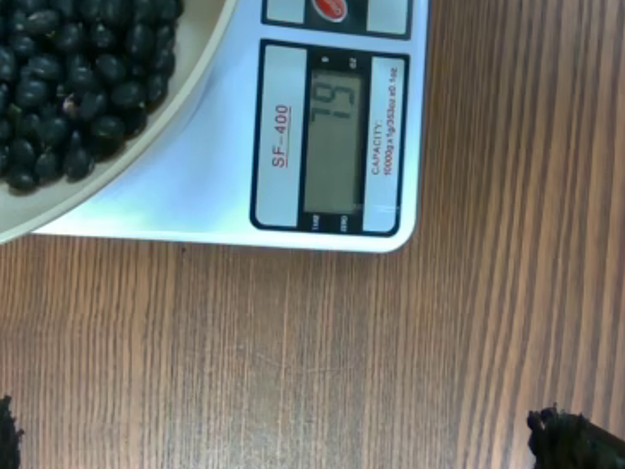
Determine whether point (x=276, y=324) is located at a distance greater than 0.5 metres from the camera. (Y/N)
N
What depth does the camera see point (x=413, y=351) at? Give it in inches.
8.9
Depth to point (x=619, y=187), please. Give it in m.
0.229
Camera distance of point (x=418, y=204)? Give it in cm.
22.3
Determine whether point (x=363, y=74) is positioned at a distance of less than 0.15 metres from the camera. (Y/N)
N
